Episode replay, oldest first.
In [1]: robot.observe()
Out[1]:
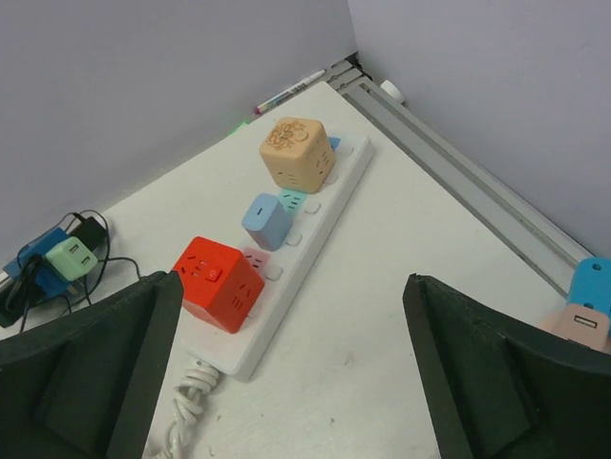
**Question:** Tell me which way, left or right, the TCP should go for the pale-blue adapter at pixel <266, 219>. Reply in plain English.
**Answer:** I'm going with left.

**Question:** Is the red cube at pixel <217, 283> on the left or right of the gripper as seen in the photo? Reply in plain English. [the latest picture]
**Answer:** Left, I think.

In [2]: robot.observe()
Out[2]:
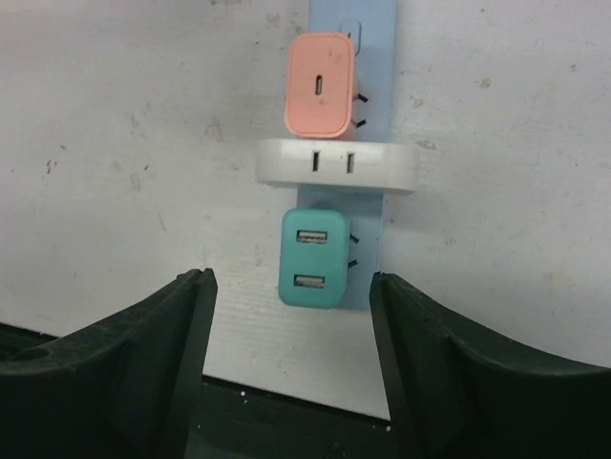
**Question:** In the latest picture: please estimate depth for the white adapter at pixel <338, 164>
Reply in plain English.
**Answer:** Maybe 152 mm.

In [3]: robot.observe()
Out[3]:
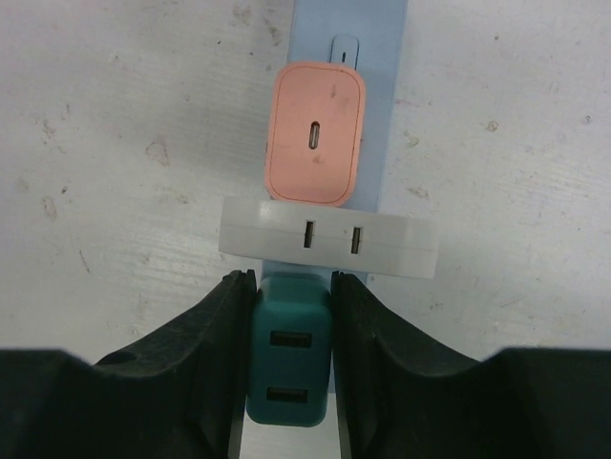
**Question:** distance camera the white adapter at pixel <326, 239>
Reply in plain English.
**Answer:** About 112 mm from the camera.

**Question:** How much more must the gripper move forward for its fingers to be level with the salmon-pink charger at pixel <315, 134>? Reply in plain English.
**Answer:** About 19 mm.

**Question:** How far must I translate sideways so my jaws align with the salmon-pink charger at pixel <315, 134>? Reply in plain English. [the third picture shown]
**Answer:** Something like 8 mm to the right.

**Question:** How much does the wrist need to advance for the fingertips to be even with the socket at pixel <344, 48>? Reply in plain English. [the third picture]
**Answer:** About 74 mm along the axis.

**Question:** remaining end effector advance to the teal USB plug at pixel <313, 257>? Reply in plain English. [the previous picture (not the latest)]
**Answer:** The teal USB plug at pixel <313, 257>: 17 mm.

